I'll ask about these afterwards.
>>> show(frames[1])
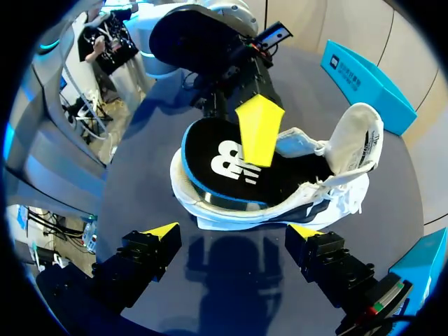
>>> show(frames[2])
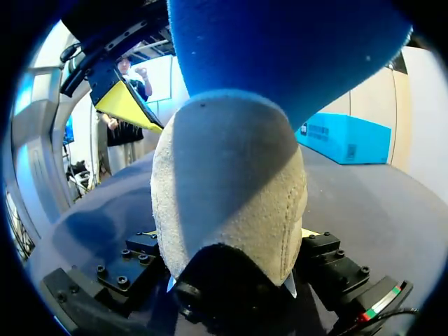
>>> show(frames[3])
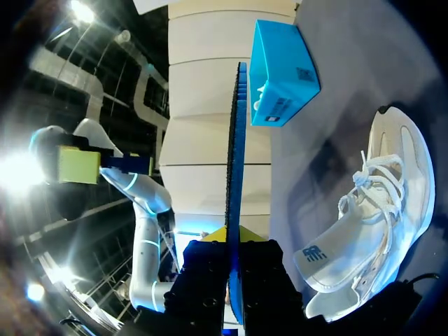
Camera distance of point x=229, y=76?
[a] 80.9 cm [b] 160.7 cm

b

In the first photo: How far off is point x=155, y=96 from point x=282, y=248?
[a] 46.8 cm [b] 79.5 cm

a

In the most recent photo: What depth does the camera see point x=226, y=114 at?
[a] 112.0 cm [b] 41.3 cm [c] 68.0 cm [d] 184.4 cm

d

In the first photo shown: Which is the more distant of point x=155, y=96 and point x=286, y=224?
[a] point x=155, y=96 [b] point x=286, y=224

a

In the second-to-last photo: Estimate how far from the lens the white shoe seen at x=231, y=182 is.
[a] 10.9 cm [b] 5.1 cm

b

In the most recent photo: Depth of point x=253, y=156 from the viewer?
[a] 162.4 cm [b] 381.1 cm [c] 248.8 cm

a

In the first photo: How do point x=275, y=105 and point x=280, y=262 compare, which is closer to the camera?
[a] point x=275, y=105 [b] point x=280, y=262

a

